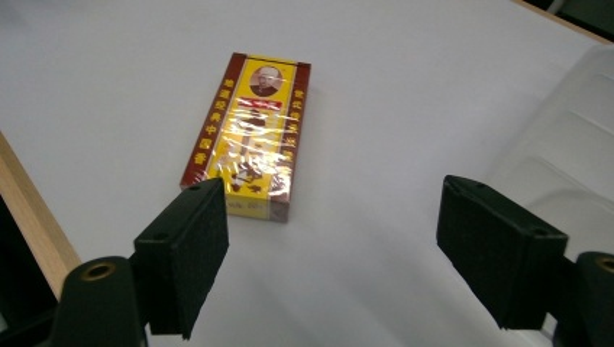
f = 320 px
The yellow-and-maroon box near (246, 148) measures 57 mm across.
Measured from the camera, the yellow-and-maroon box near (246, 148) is 182 mm away.
